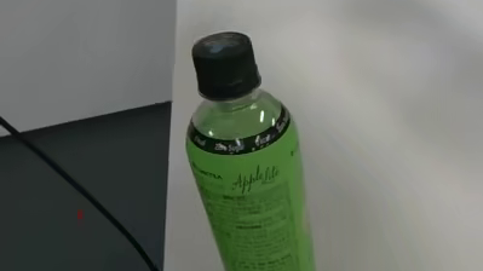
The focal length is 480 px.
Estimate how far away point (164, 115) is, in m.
1.956
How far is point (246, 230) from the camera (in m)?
0.271
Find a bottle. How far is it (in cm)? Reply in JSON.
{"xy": [245, 157], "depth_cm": 23.9}
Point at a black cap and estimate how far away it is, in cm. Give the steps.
Position in the image: (220, 67)
Edges: (219, 32), (232, 98)
Span in pixels = sqrt((232 - 219)^2 + (98 - 32)^2) = 67 px
Physical span ≈ 3.4 cm
Distance = focal length * physical span / span in pixels = 480 * 3.4 / 67 = 24.4 cm
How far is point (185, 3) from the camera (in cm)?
83.9
